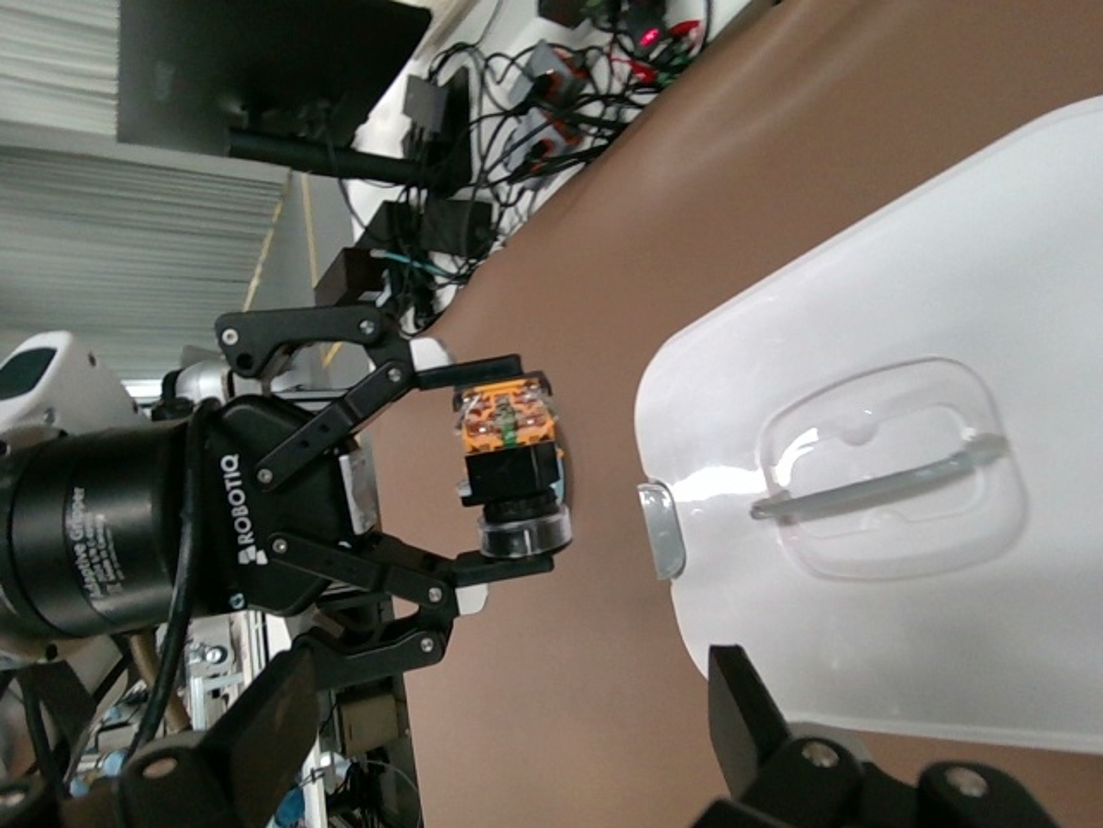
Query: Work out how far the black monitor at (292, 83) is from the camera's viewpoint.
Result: 0.901 m.
